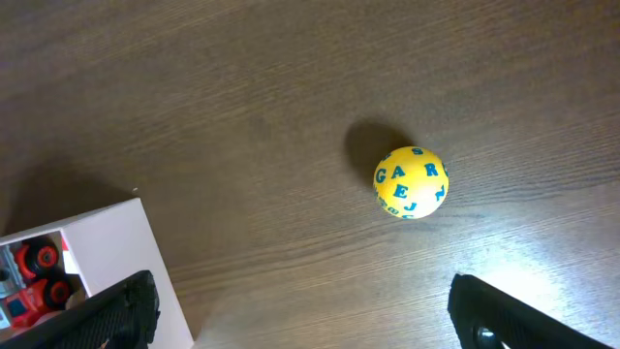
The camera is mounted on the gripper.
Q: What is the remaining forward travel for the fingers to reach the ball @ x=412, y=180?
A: 16 centimetres.
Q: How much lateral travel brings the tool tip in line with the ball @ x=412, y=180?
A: Right by 9 centimetres.
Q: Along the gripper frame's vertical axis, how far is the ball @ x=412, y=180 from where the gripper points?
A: Down by 4 centimetres.
